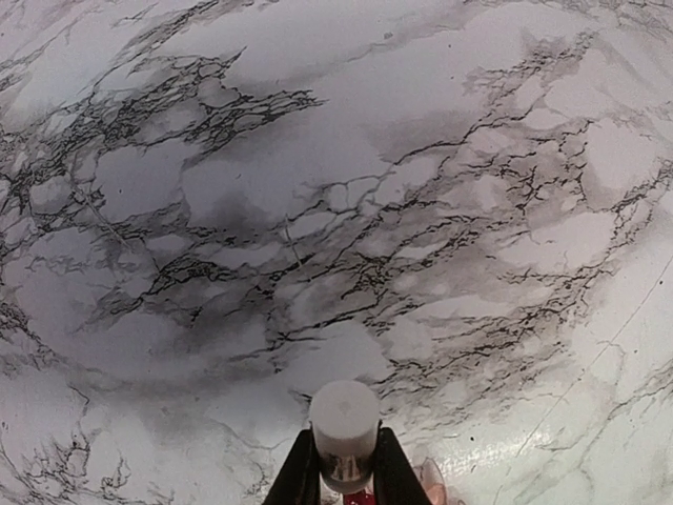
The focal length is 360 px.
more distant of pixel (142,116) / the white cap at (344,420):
Pixel (142,116)
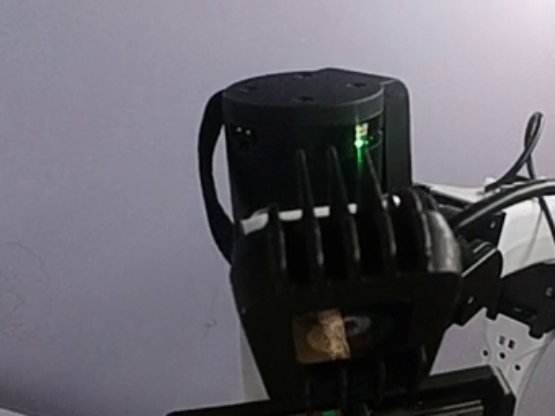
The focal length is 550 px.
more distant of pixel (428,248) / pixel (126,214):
Pixel (126,214)
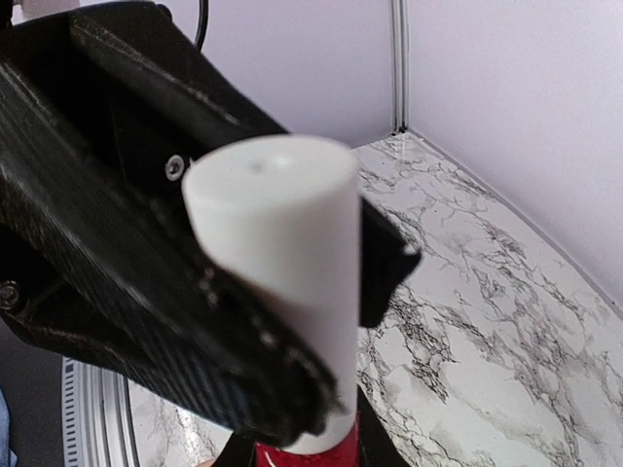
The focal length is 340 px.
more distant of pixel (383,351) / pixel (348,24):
Pixel (348,24)
